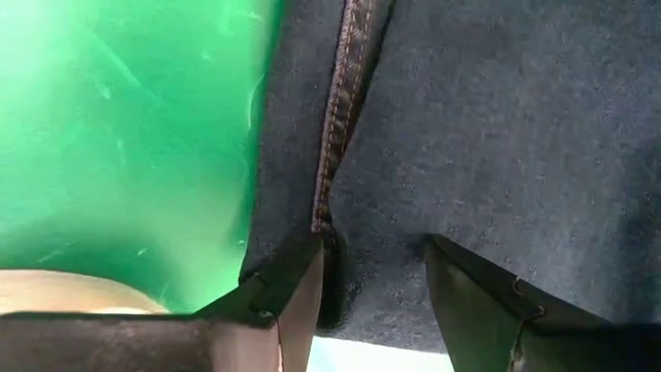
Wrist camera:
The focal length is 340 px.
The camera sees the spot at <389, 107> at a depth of 0.111m.
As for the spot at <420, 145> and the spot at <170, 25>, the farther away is the spot at <420, 145>.
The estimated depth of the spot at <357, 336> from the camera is 0.113m.
